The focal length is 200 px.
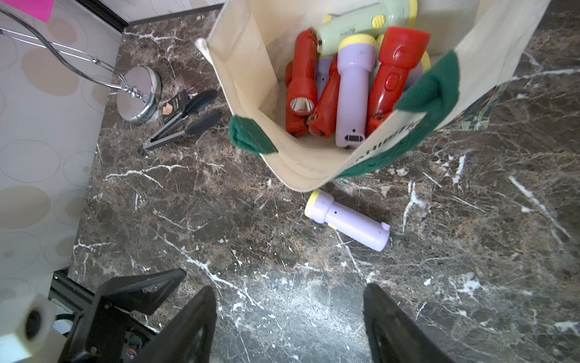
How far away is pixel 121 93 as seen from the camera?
0.546 meters

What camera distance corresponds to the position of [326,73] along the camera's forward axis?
0.302m

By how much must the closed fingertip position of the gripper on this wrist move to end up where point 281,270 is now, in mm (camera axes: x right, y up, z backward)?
(-14, -96, -261)

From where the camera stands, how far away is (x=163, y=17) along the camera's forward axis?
0.561m

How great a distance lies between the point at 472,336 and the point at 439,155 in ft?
0.731

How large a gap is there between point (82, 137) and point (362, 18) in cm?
80.0

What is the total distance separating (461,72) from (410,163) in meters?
0.196

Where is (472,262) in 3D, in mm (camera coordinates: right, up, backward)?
(241, -101, -267)

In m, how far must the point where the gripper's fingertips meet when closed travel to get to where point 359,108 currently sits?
0.220

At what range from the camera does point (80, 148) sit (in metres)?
0.609

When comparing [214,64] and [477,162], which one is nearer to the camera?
[214,64]

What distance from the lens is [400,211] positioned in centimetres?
30.4

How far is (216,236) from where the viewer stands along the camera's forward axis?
1.352 ft

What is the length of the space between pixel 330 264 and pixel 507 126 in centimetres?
30.3

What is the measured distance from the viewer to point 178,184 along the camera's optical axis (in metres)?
0.465

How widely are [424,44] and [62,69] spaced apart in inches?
33.49

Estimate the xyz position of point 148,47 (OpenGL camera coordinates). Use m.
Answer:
(-0.391, 0.342, -0.564)

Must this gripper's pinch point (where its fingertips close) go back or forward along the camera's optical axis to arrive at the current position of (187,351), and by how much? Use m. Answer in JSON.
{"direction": "back", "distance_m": 0.023}

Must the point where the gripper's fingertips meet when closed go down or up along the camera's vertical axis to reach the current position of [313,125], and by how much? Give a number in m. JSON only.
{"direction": "up", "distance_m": 0.120}

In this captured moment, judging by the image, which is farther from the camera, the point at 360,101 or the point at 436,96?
the point at 360,101

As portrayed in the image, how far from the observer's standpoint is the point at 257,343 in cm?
35.6

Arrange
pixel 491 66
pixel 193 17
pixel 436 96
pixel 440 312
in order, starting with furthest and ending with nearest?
1. pixel 193 17
2. pixel 440 312
3. pixel 491 66
4. pixel 436 96

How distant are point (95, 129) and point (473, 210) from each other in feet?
3.103

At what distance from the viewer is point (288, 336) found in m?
0.339

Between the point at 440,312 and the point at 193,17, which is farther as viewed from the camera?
the point at 193,17

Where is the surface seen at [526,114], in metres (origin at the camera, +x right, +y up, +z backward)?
(0.311, 0.080, -0.266)

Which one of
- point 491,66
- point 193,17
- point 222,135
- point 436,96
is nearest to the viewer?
point 436,96
